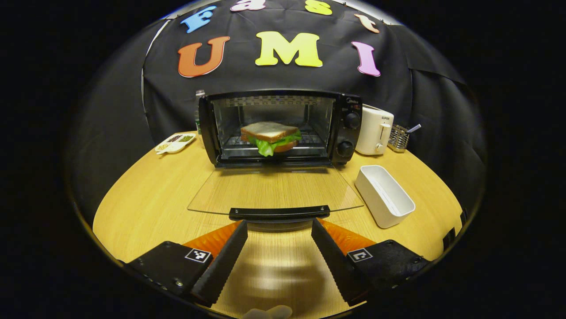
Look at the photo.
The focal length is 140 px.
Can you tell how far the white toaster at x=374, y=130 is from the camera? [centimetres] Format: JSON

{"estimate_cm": 31.0}

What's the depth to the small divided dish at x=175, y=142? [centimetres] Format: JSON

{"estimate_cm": 40.9}

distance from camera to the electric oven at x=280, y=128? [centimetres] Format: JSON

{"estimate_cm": 30.2}

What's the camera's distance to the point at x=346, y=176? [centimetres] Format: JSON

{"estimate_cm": 29.8}

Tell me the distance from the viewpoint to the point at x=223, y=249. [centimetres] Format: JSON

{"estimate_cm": 7.9}

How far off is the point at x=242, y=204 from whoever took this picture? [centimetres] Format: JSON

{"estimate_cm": 23.4}

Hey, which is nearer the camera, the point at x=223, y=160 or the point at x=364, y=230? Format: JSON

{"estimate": "point at x=364, y=230"}

